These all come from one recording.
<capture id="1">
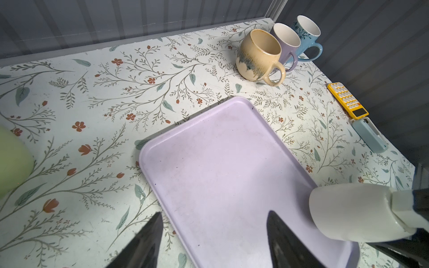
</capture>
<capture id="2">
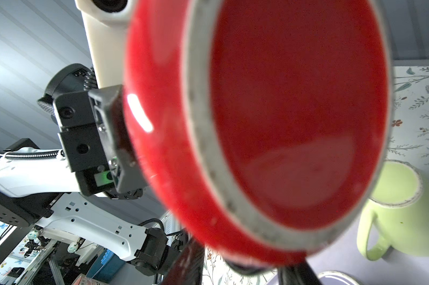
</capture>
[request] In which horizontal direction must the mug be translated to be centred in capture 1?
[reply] left
